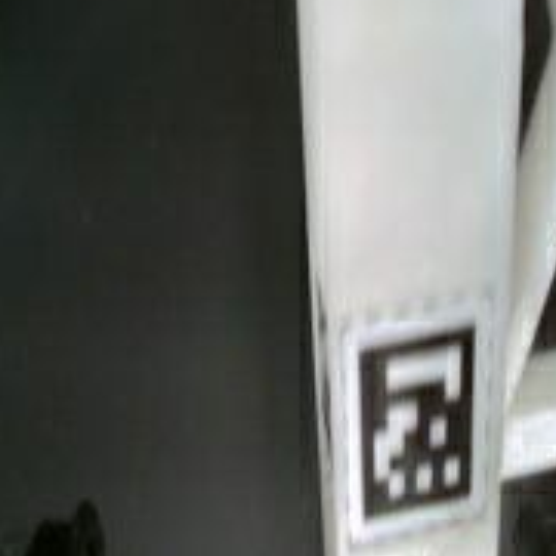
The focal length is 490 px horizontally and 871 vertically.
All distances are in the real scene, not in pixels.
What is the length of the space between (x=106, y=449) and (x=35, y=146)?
43 mm

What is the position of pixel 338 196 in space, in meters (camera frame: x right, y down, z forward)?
(0.009, -0.007, 0.077)

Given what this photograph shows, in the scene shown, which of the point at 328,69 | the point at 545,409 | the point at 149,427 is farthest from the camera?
the point at 149,427

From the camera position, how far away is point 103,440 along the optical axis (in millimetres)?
118

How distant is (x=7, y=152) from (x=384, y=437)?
0.083 m

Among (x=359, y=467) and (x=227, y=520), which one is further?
(x=227, y=520)

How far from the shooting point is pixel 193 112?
0.103 meters

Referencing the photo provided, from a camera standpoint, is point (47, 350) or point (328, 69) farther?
point (47, 350)

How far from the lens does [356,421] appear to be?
8.5 cm

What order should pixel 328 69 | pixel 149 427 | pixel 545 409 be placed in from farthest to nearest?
pixel 149 427, pixel 545 409, pixel 328 69

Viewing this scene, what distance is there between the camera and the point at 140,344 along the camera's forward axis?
0.113 metres

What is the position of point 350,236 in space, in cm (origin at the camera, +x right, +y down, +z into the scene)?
(1.2, -0.4, 7.8)

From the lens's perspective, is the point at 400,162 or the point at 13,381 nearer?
the point at 400,162

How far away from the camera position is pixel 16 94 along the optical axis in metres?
0.100

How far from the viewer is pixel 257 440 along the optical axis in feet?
0.395

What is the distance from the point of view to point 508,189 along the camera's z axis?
0.257 ft

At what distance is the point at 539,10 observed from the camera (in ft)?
0.324

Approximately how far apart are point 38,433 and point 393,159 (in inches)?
3.57

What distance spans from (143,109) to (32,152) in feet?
0.078

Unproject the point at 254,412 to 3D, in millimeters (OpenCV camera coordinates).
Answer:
(-6, 18, 119)

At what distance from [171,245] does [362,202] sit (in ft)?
0.160

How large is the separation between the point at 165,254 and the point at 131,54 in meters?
0.025

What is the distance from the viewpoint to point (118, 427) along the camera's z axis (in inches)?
4.61
